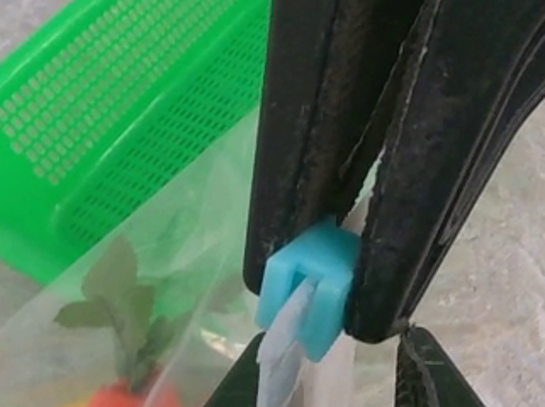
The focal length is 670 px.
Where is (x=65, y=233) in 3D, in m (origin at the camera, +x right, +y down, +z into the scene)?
(-0.141, 0.019, 0.472)

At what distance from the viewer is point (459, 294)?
0.382m

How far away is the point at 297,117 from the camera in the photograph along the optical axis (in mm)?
68

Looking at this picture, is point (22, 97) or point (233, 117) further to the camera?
point (233, 117)

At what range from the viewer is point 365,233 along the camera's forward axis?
0.228 ft

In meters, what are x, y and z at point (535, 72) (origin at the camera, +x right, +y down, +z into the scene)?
(0.034, -0.017, 0.082)

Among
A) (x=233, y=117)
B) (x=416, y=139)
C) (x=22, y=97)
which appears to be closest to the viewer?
(x=416, y=139)

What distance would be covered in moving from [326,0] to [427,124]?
1.5cm

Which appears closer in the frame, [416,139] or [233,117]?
[416,139]

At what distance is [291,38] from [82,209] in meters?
0.438

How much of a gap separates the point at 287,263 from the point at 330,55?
0.92 inches

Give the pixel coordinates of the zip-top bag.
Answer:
(63, 389)

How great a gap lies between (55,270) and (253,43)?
279 mm

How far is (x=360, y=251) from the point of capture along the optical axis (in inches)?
2.79

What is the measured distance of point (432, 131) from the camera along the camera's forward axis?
62mm

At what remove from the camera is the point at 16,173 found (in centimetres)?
45.6

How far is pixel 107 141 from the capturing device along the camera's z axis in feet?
1.659

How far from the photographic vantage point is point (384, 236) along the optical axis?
0.223ft
